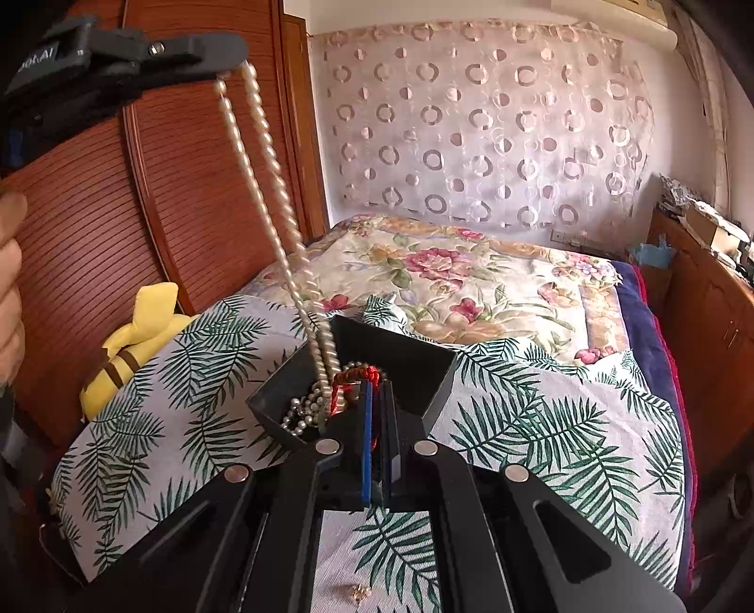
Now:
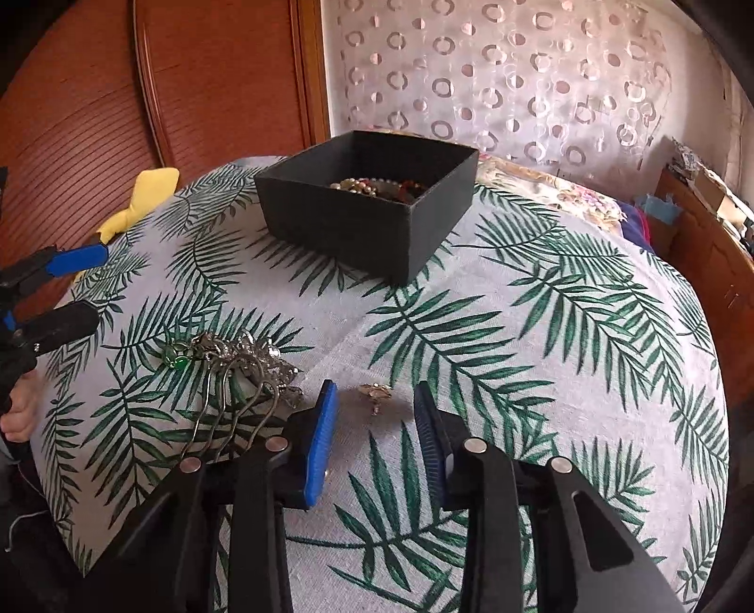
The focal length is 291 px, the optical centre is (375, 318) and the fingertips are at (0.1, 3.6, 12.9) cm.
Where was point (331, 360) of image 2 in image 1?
[329, 564]
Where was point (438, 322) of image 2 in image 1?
[407, 537]
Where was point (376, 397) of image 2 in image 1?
[358, 595]
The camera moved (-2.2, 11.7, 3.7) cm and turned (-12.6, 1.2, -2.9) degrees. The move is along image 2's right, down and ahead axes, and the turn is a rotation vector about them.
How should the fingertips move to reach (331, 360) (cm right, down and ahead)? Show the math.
Match in image 1: (329, 564)
Lens distortion: too large to triangulate
Estimated depth: about 14.6 cm
Right of the camera = (x - centre x) * depth / focal length = (331 - 375) * 14.6 / 291 = -2.2 cm
Down from the camera = (y - centre y) * depth / focal length = (360 - 318) * 14.6 / 291 = 2.1 cm
From the fingertips = (right, down, depth) - fingertips = (-2.2, 2.1, 14.6) - (0.1, 3.6, 12.9) = (-2.3, -1.5, 1.7) cm
Between the fingers? no
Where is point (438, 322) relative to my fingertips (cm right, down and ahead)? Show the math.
Match in image 1: (407, 537)
Lens distortion: too large to triangulate
Estimated depth: about 15.9 cm
Right of the camera = (x - centre x) * depth / focal length = (438 - 375) * 15.9 / 291 = 3.4 cm
Down from the camera = (y - centre y) * depth / focal length = (322 - 318) * 15.9 / 291 = 0.2 cm
From the fingertips = (right, down, depth) - fingertips = (3.4, 0.2, 15.9) - (0.1, 3.6, 12.9) = (3.3, -3.4, 3.0) cm
Between the fingers? no
